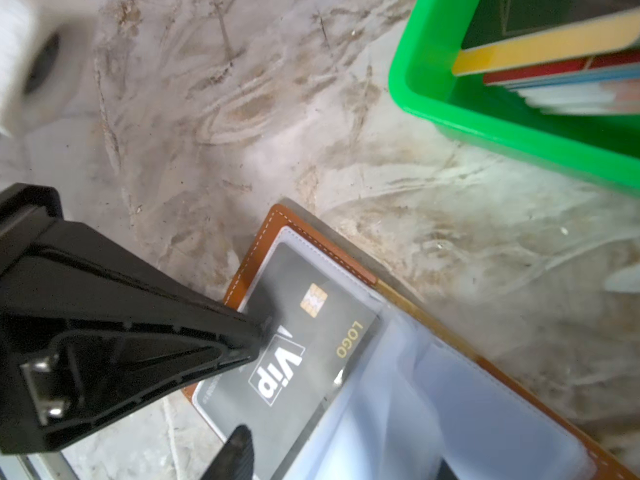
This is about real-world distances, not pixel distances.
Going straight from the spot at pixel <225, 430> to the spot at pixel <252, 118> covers 13.9 cm.
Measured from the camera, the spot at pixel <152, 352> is 13.2 cm away.
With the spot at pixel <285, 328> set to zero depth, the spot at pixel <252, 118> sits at 2.7 cm.
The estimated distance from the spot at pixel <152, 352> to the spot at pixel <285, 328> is 5.4 cm.
